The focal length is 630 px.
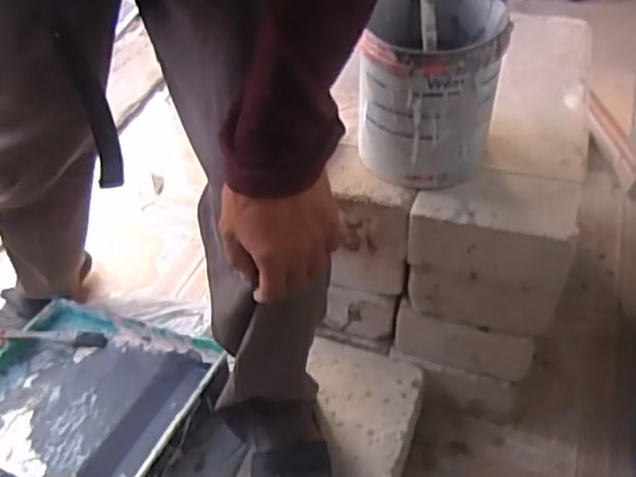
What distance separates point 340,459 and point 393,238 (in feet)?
1.031

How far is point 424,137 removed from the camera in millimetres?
767

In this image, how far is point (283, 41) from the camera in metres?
0.401

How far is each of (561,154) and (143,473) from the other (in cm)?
68.7

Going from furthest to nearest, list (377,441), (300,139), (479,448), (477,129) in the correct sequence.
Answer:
(479,448) → (377,441) → (477,129) → (300,139)

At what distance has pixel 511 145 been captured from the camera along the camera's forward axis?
89.2 centimetres

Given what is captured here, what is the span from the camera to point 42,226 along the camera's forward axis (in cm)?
92.5

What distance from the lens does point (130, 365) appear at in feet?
3.204

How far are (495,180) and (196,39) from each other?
1.579 feet

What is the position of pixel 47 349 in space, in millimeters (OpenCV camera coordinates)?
(-434, 179, 1007)

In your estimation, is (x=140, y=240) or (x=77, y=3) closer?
(x=77, y=3)

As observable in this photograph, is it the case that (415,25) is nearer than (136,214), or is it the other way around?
(415,25)

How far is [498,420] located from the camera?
1.036 m

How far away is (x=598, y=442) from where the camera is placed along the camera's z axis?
994mm

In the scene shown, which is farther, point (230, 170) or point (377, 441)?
point (377, 441)

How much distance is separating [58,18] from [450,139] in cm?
45.9

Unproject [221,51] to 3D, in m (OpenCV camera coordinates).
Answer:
(-0.073, -0.141, 0.475)

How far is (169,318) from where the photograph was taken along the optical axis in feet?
3.458

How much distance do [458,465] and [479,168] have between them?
45.5 cm

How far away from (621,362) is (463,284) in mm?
437

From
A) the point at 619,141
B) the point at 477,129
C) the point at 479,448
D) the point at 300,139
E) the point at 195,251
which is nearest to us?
the point at 300,139

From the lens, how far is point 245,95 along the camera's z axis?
0.444m

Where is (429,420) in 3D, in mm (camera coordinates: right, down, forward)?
(178, 291, 1016)
